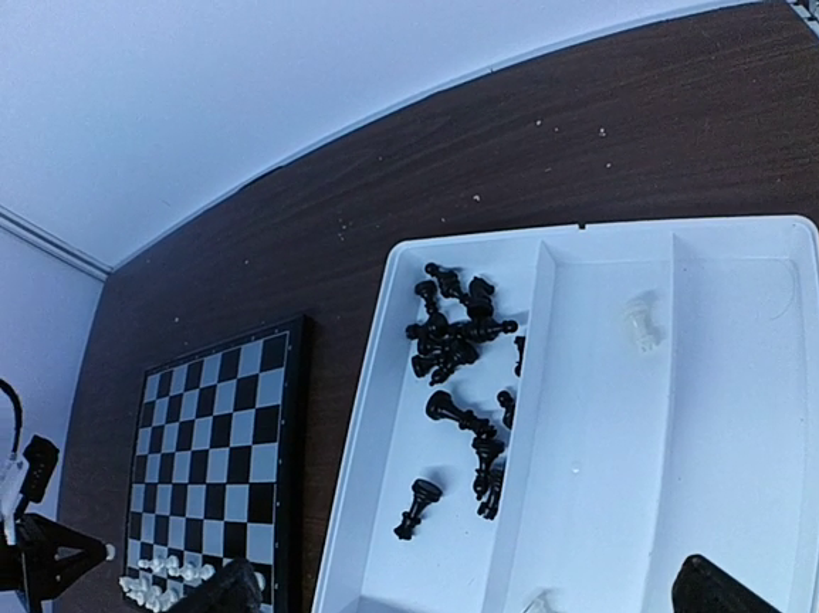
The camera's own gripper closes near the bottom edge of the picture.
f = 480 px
1. From fingertips to the white moulded tray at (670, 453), what's the distance?
about 7.2 inches
2. Say the depth of the board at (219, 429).
about 15.4 inches
3. Give the horizontal offset in the image from the fingertips to the board.
8.7 inches to the left
